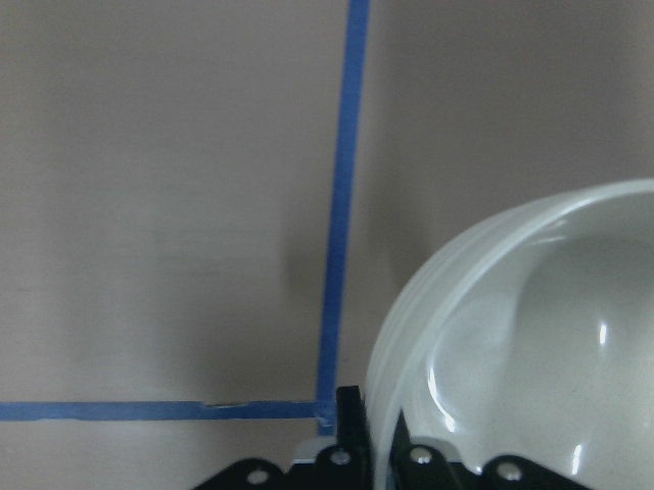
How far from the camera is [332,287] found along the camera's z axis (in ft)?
0.725

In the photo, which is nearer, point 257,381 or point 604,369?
point 604,369

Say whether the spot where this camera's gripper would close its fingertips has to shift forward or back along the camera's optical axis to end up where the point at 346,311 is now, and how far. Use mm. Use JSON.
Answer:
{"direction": "forward", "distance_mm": 64}

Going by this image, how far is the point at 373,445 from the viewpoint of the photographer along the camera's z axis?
12.4cm

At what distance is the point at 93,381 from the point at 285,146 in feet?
0.446

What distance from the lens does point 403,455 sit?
113 millimetres

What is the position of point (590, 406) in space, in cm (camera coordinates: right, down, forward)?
(10.8, 6.6, 19.6)

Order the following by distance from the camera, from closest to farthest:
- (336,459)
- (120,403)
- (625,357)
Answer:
(336,459) → (625,357) → (120,403)

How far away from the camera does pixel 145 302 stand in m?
0.211

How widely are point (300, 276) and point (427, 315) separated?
0.098 meters

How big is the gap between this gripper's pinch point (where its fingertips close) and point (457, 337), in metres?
0.055

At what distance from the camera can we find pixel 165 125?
0.203 m

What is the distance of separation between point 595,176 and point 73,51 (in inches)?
9.57

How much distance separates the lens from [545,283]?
0.193 m

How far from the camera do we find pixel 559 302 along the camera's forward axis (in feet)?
0.637

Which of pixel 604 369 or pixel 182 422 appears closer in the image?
pixel 604 369

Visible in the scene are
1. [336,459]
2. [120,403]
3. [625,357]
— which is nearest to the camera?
[336,459]

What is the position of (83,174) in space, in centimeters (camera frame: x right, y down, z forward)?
(-10.5, -3.1, 20.1)

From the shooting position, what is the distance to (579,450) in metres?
0.194

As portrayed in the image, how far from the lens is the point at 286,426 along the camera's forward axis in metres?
0.227

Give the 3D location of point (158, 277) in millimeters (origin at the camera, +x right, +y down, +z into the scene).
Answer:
(-76, 13, 211)

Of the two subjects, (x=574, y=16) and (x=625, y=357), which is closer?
(x=625, y=357)

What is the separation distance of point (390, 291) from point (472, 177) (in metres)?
0.066

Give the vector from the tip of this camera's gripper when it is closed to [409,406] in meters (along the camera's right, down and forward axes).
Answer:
(0.019, 0.005, 0.026)

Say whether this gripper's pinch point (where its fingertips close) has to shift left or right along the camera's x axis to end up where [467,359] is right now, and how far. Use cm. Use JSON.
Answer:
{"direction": "right", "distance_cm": 4.4}

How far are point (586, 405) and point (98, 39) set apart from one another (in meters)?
0.252

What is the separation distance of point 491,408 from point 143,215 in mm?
169
